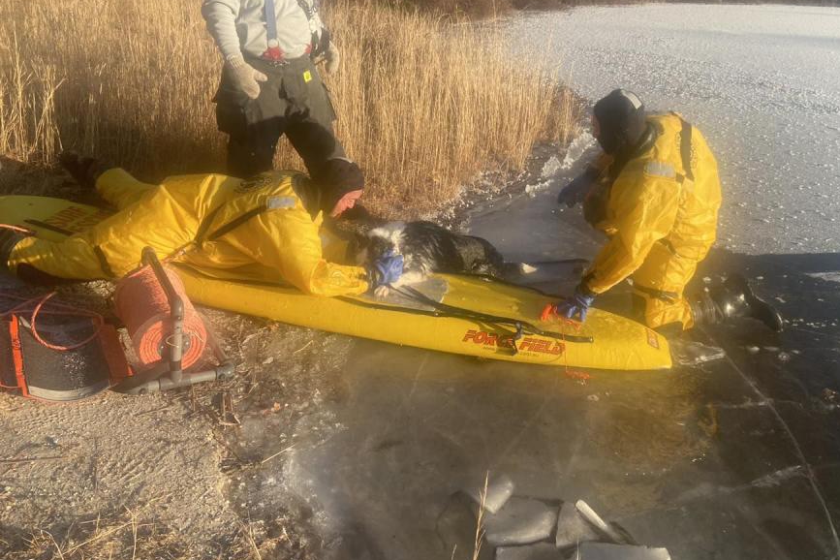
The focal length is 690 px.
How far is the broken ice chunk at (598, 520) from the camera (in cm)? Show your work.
Opposite edges: (574, 503), (627, 542)
Physical size: about 24.0 cm
Size in the image = sqrt((627 - 574)^2 + (542 - 503)^2) = 66 px
Depth = focal length * physical size / size in the image = 690 * 24.0 / 66 = 250.9 cm
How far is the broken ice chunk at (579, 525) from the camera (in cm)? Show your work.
Opposite edges: (574, 501), (574, 545)
Physical size: about 15.8 cm
Size in the image = 545 - 501 = 44 px
Depth = focal length * physical size / size in the image = 690 * 15.8 / 44 = 247.8 cm
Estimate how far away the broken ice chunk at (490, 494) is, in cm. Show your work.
Opposite edges: (481, 508), (510, 479)
Physical size: about 15.9 cm
Size in the image = sqrt((510 - 481)^2 + (508 - 479)^2) = 41 px
Depth = focal length * physical size / size in the image = 690 * 15.9 / 41 = 267.6 cm
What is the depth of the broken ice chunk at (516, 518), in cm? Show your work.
Opposite edges: (484, 520), (556, 520)
Physical size: about 25.8 cm
Size in the image = 556 - 484 = 72 px
Depth = focal length * physical size / size in the image = 690 * 25.8 / 72 = 247.2 cm
